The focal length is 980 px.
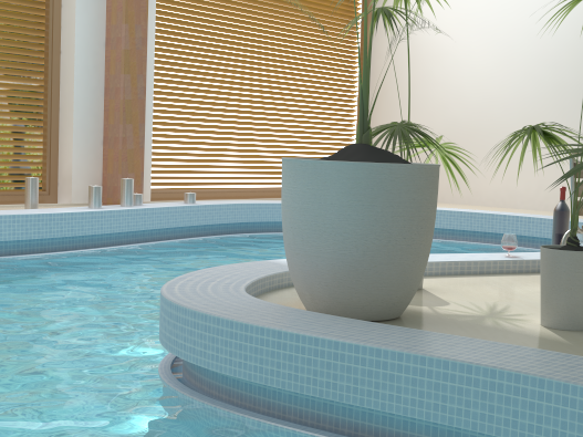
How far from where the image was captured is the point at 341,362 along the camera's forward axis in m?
3.16

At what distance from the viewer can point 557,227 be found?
236 inches

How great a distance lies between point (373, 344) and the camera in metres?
3.09

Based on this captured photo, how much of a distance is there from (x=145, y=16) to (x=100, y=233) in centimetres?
278

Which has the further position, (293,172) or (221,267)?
(221,267)

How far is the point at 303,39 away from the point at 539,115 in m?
3.33

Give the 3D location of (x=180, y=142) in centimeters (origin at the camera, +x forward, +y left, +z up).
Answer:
(1171, 130, 90)

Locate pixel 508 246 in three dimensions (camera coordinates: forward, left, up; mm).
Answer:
(5907, -1321, -169)

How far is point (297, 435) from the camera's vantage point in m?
3.25

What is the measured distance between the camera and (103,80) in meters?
10.2

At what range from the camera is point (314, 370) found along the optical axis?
3229 millimetres

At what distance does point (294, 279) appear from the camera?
158 inches

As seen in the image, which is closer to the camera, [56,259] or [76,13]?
[56,259]

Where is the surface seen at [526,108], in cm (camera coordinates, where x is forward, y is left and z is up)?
(1254, -303, 142)

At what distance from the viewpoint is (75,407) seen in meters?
3.51

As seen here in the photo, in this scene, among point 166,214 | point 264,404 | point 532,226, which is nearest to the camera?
point 264,404

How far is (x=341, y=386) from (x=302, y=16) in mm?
10566

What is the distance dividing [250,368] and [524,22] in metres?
10.1

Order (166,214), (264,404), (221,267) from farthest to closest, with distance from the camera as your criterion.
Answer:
(166,214) → (221,267) → (264,404)

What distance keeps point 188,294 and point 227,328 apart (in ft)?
1.74

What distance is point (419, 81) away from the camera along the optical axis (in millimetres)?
13571

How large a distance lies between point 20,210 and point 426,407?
5720mm

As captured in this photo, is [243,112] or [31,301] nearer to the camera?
[31,301]
